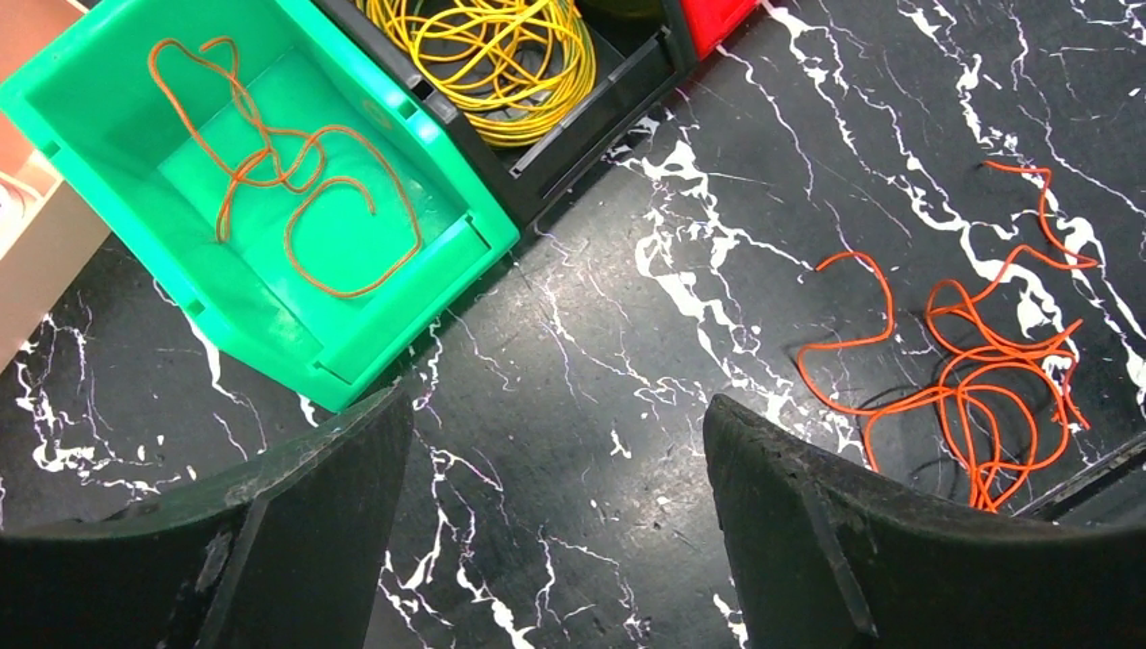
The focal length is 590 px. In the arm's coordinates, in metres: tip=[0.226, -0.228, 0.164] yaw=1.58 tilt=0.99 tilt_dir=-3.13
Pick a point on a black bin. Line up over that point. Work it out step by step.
Black bin: at (646, 53)
Spot straight below the gripper: (557, 399)
Error right in the image ≈ 0.040 m
Error up in the image ≈ 0.158 m
Image right, in the arm's axes = (cos(yaw), sin(yaw)) = (cos(1.58), sin(1.58)) = (-0.009, 1.000)
Image up, in the arm's axes = (-sin(yaw), cos(yaw)) = (-1.000, -0.009)
Move = error right × image right + error up × image up = 0.040 × (-0.009, 1.000) + 0.158 × (-1.000, -0.009) = (-0.158, 0.039) m
New position = tip + move = (0.226, -0.228) + (-0.158, 0.039) = (0.068, -0.189) m
Distance to move = √((-0.158)² + 0.039²) = 0.163 m
Already lined up (within 0.02 m)? 0.163 ≥ 0.02, so no
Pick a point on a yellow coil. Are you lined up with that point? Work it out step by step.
Yellow coil: at (475, 88)
Spot straight below the gripper: (557, 399)
Error right in the image ≈ -0.044 m
Error up in the image ≈ 0.164 m
Image right, in the arm's axes = (cos(yaw), sin(yaw)) = (cos(1.58), sin(1.58)) = (-0.009, 1.000)
Image up, in the arm's axes = (-sin(yaw), cos(yaw)) = (-1.000, -0.009)
Move = error right × image right + error up × image up = -0.044 × (-0.009, 1.000) + 0.164 × (-1.000, -0.009) = (-0.164, -0.045) m
New position = tip + move = (0.226, -0.228) + (-0.164, -0.045) = (0.062, -0.273) m
Distance to move = √((-0.164)² + (-0.045)²) = 0.170 m
Lined up (within 0.02 m)? 0.170 ≥ 0.02, so no
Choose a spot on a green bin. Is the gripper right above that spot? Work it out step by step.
Green bin: at (85, 104)
Spot straight below the gripper: (557, 399)
Error right in the image ≈ -0.203 m
Error up in the image ≈ 0.125 m
Image right, in the arm's axes = (cos(yaw), sin(yaw)) = (cos(1.58), sin(1.58)) = (-0.009, 1.000)
Image up, in the arm's axes = (-sin(yaw), cos(yaw)) = (-1.000, -0.009)
Move = error right × image right + error up × image up = -0.203 × (-0.009, 1.000) + 0.125 × (-1.000, -0.009) = (-0.123, -0.204) m
New position = tip + move = (0.226, -0.228) + (-0.123, -0.204) = (0.103, -0.432) m
Distance to move = √((-0.123)² + (-0.204)²) = 0.238 m
Lined up (within 0.02 m)? 0.238 ≥ 0.02, so no
